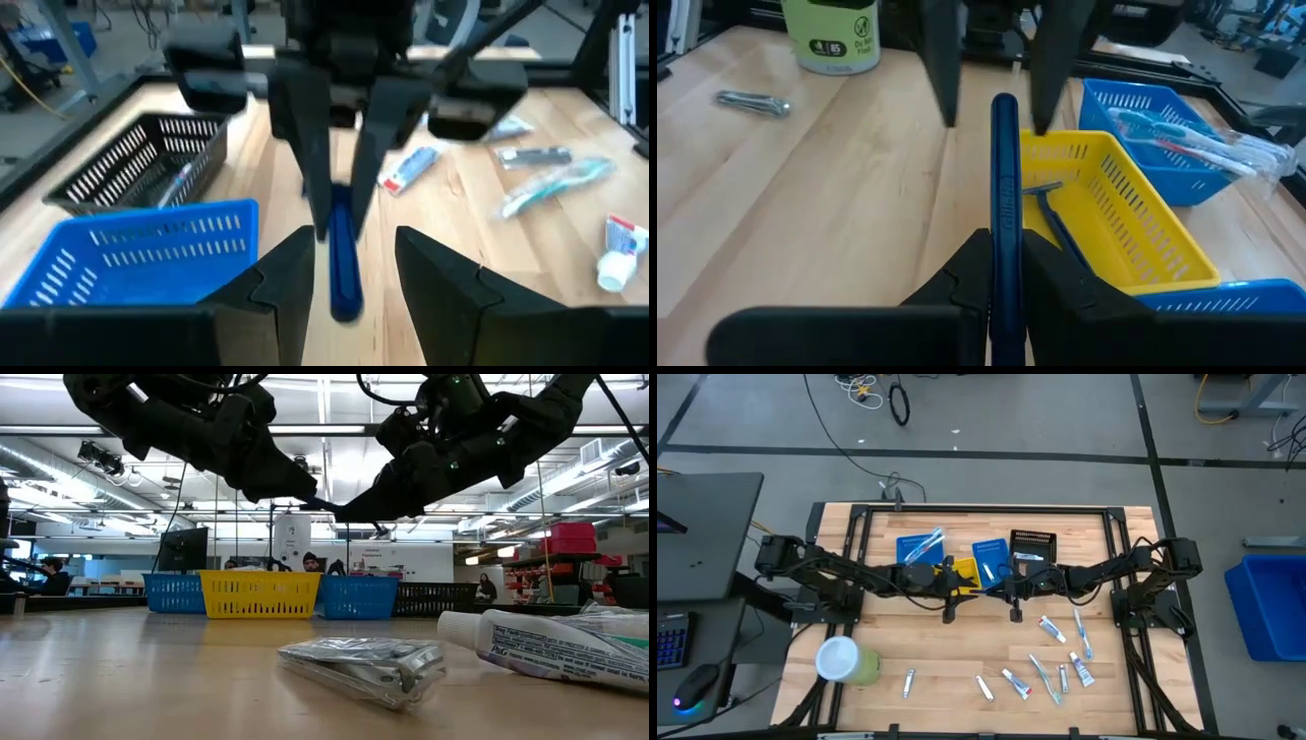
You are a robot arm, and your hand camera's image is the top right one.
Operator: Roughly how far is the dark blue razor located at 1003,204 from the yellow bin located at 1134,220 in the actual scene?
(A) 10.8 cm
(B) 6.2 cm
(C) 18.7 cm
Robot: C
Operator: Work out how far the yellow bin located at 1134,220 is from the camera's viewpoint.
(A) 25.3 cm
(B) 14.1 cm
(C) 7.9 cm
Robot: A
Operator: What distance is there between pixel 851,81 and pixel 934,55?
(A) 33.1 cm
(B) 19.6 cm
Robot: A
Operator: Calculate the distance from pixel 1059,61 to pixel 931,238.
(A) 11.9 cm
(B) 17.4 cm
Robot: B
